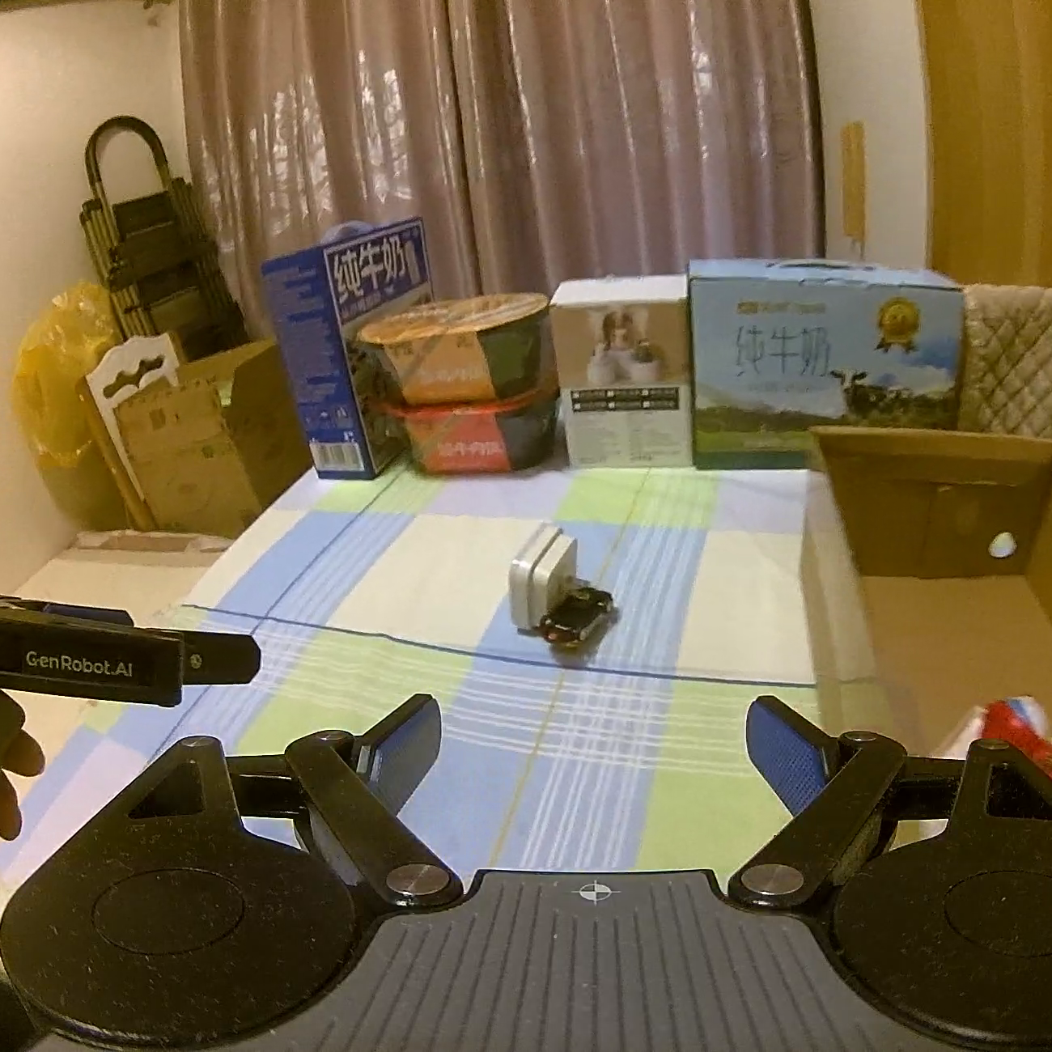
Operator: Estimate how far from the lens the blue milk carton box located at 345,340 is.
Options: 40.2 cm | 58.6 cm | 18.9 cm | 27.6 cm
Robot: 58.6 cm
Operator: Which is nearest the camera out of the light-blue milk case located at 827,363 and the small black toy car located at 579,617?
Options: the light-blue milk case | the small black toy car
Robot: the small black toy car
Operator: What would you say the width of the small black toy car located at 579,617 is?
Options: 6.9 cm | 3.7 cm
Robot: 3.7 cm
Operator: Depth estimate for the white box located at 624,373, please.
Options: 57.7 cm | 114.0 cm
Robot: 57.7 cm
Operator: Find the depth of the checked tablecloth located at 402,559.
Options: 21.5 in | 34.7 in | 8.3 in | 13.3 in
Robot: 21.5 in
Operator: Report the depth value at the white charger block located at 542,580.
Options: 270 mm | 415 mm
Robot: 415 mm
